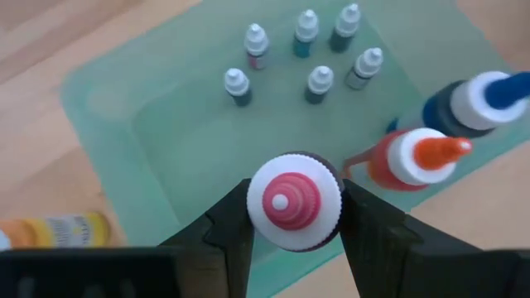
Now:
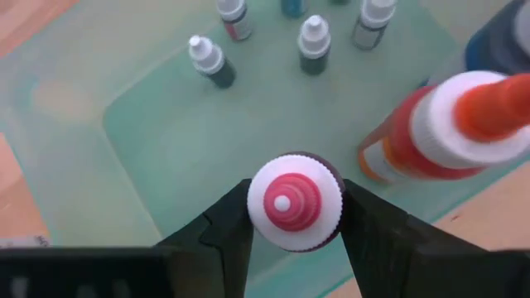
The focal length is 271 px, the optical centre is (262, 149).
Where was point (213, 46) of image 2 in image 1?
[244, 77]
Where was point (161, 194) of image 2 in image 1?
[183, 189]
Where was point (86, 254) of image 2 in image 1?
on the gripper
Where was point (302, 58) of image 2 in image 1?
[308, 92]
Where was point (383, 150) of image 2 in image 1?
[365, 169]
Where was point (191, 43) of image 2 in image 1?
[229, 74]
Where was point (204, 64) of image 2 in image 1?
[234, 88]
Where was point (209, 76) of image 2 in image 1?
[235, 97]
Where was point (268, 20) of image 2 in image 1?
[281, 56]
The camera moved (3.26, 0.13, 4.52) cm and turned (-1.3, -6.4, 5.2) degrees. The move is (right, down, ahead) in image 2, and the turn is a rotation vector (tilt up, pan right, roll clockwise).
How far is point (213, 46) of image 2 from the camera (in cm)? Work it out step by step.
Same point in image 1: (244, 77)
Lens distortion: small
Corrected for the turn = (244, 77) rotated by (1.3, 6.4, -5.2) degrees = (267, 71)
Shift in x = 267 - 213 = 54 px
Pixels from centre = 267 - 262 = 5 px
Depth = (focal length × move right - pixels from centre × move ahead) / shift = (271 × 3.26 - 5 × 4.52) / 54 = (883.46 - 22.6) / 54 = 860.86 / 54 = 15.9 cm
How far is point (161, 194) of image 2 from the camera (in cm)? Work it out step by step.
Same point in image 1: (183, 189)
Lens distortion: small
Corrected for the turn = (183, 189) rotated by (1.3, 6.4, -5.2) degrees = (219, 187)
Shift in x = 219 - 161 = 58 px
Pixels from centre = 219 - 262 = -43 px
Depth = (focal length × move right - pixels from centre × move ahead) / shift = (271 × 3.26 - (-43) × 4.52) / 58 = (883.46 - (-194.36)) / 58 = 1077.82 / 58 = 18.6 cm
